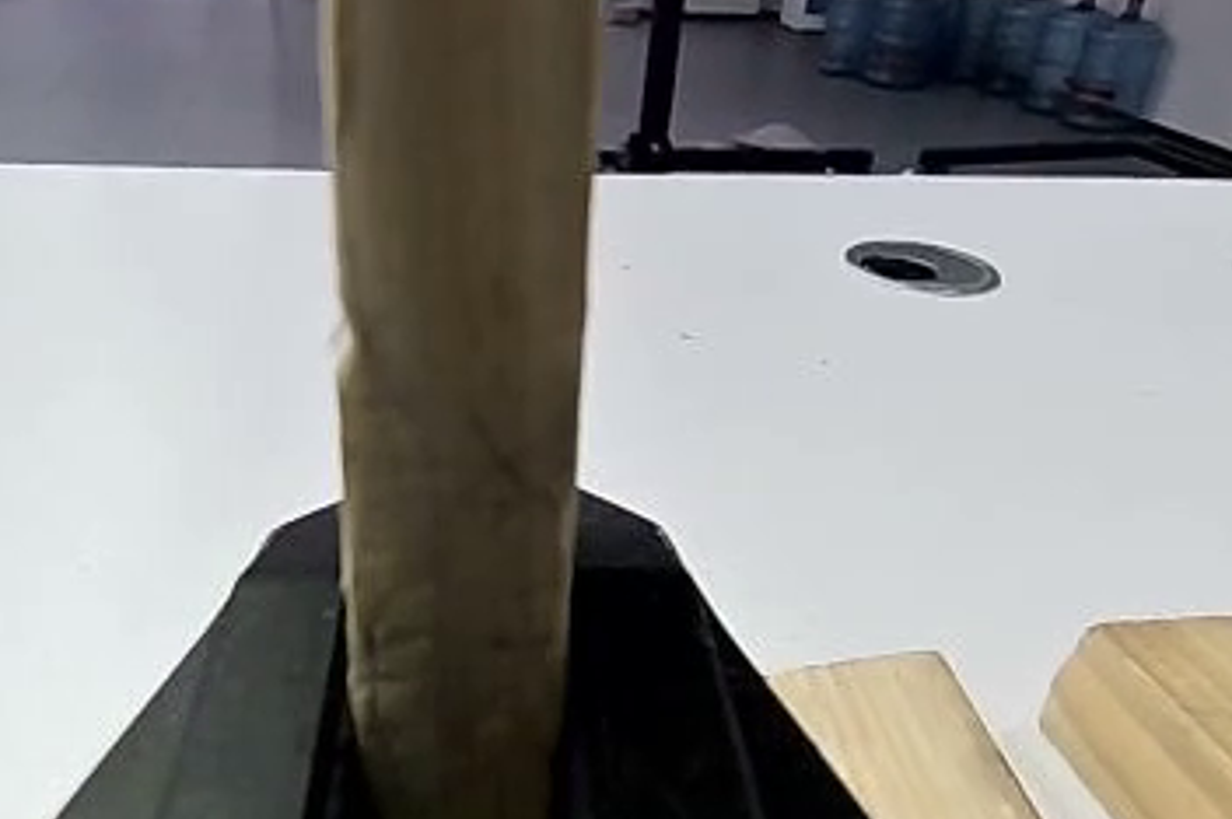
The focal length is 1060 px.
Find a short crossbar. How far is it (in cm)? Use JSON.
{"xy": [467, 323], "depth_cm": 5.6}
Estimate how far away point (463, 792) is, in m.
0.065
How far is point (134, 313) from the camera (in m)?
0.352
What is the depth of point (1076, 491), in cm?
28.6
